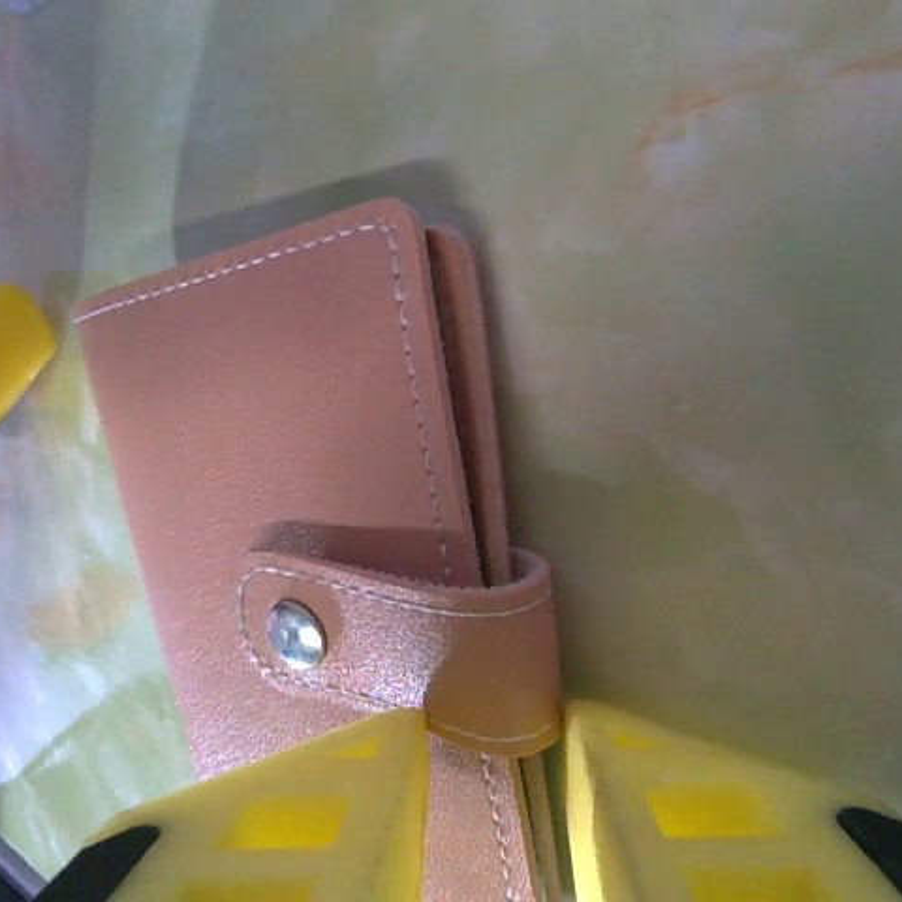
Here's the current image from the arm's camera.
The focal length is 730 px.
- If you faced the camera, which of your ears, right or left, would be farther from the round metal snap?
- left
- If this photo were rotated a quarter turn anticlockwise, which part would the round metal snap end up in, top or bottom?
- bottom
